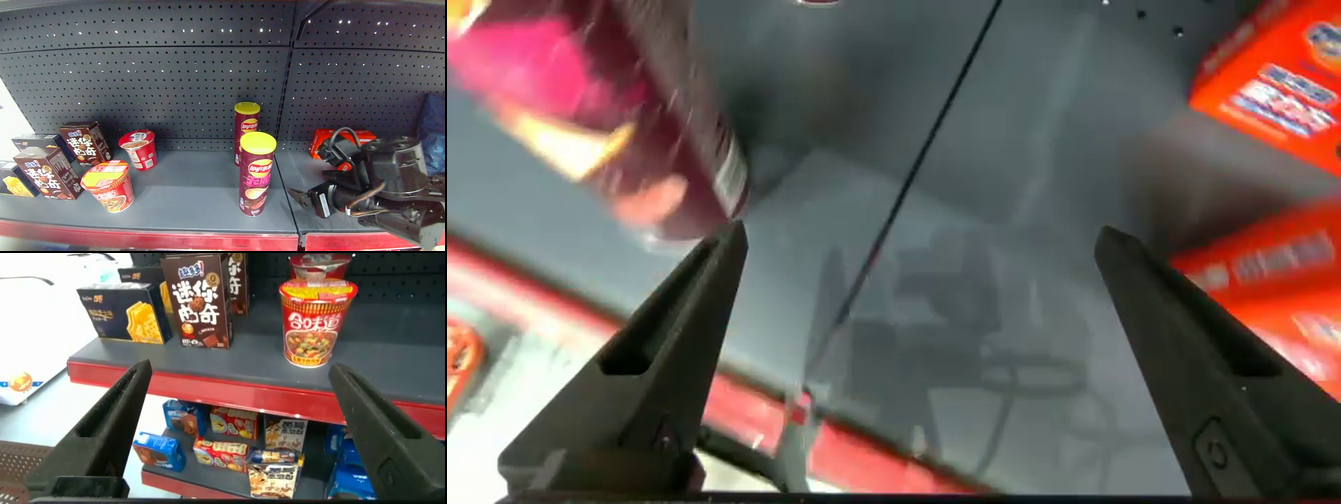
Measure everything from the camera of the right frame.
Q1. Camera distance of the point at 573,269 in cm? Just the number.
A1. 22.7

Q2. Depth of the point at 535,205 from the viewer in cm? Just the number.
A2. 23.6

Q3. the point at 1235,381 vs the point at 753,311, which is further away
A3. point at 753,311

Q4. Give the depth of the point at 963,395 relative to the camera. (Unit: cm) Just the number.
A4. 22.3

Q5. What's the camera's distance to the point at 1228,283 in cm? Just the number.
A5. 20.0

